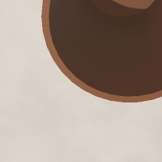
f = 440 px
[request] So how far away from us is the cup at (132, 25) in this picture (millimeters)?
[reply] 260 mm
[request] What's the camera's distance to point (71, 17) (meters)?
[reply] 0.221 m
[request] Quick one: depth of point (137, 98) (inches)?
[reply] 7.6 in
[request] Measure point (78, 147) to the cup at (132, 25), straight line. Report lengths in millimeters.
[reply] 104 mm
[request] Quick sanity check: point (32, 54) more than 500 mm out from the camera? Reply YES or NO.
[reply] NO
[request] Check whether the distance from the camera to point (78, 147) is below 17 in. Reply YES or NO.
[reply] YES
